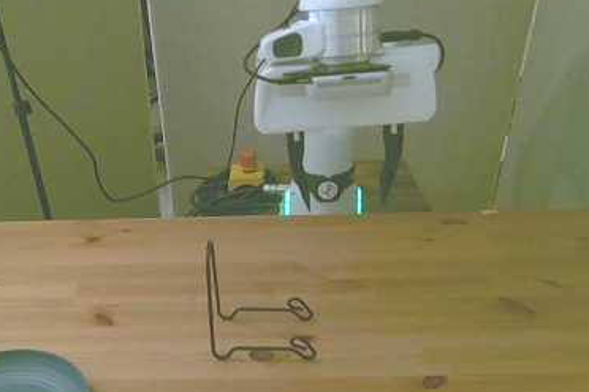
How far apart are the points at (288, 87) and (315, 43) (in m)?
0.059
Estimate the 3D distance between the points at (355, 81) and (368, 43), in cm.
4.9
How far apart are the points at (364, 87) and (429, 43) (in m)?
0.081
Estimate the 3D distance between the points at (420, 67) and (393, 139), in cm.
8.3
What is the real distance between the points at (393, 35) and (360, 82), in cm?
5.9
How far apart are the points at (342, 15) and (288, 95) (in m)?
0.101
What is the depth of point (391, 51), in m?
0.669
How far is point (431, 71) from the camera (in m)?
0.663
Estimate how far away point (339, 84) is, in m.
0.676
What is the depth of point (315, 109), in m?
0.686
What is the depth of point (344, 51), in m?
0.635
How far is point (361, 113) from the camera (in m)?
0.685
